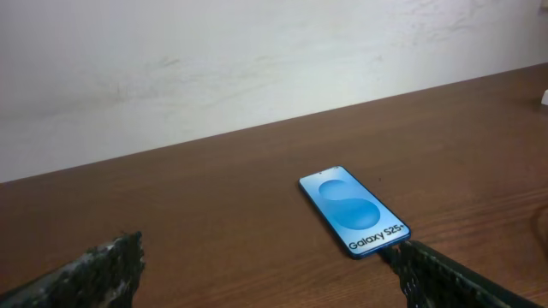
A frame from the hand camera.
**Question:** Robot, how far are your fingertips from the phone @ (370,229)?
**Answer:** 9.9in

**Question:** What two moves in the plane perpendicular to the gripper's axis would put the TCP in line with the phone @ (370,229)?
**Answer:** right by 4.3in, then down by 5.6in

